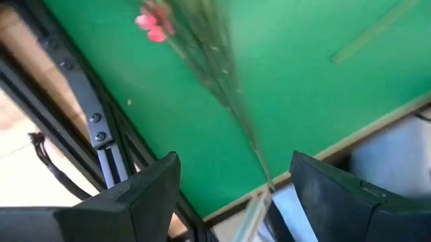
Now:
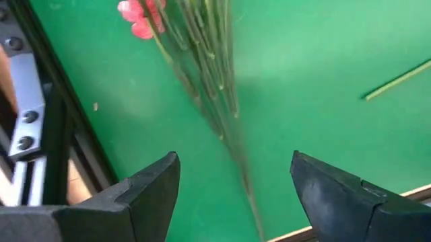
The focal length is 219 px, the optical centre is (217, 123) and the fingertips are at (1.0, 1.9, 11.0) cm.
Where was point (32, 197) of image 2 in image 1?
[119, 173]
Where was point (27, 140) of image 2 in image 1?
[101, 134]
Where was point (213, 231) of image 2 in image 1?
[232, 182]
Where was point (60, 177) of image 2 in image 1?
[128, 159]
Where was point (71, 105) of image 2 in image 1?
[111, 104]
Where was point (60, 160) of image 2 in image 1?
[124, 146]
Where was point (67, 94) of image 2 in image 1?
[107, 96]
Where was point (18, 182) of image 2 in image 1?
[104, 164]
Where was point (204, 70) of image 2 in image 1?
[210, 60]
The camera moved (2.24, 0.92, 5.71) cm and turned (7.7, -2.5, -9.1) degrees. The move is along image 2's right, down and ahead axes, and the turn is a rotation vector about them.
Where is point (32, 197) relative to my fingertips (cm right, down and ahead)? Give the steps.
In image 1: (119, 173)
Lens distortion: small
Corrected for the turn = (119, 173) rotated by (-7.7, 2.5, 9.1) degrees = (118, 188)
Shift in x = 118 - 32 = 86 px
Pixels from centre = 118 - 217 = -99 px
Depth = (focal length · move right - pixels from centre · move ahead) / shift = (219 · 2.24 - (-99) · 5.71) / 86 = (490.56 - (-565.29)) / 86 = 1055.85 / 86 = 12.3 cm
Right of the camera = (x - centre x) · depth / focal length = (32 - 217) · 12.3 / 219 = -10.4 cm
Down from the camera = (y - centre y) · depth / focal length = (197 - 123) · 12.3 / 219 = 4.2 cm
From the fingertips = (right, down, depth) - fingertips = (-10.4, 4.2, 12.3) - (1.0, 1.9, 11.0) = (-11.4, 2.3, 1.3) cm
Between the fingers? no
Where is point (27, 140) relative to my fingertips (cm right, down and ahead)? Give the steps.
In image 1: (101, 134)
Lens distortion: small
Corrected for the turn = (101, 134) rotated by (-7.7, 2.5, 9.1) degrees = (109, 146)
Shift in x = 109 - 27 = 82 px
Pixels from centre = 109 - 217 = -108 px
Depth = (focal length · move right - pixels from centre · move ahead) / shift = (219 · 2.24 - (-108) · 5.71) / 82 = (490.56 - (-616.68)) / 82 = 1107.24 / 82 = 13.5 cm
Right of the camera ≈ -11.9 cm
Down from the camera ≈ 1.1 cm
From the fingertips = (right, down, depth) - fingertips = (-11.9, 1.1, 13.5) - (1.0, 1.9, 11.0) = (-12.9, -0.8, 2.5) cm
Between the fingers? no
